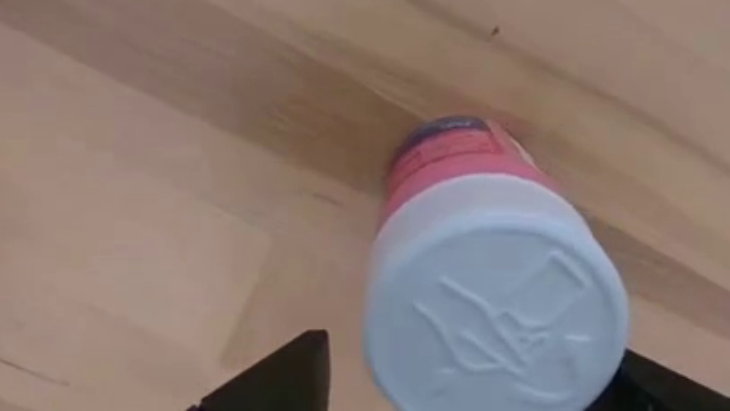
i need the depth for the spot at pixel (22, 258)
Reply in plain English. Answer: 17.4 centimetres from the camera.
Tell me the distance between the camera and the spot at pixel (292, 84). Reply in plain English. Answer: Approximately 15.4 centimetres.
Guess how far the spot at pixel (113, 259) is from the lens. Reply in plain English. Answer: The depth is 17.2 centimetres.
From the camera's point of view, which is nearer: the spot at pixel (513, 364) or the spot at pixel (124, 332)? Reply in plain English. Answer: the spot at pixel (513, 364)
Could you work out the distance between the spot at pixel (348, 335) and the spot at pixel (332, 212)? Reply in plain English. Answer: 3.9 centimetres
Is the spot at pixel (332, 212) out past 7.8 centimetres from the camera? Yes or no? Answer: yes
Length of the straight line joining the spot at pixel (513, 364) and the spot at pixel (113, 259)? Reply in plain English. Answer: I get 13.3 centimetres.
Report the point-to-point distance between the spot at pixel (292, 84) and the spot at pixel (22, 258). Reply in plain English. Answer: Just about 9.5 centimetres.
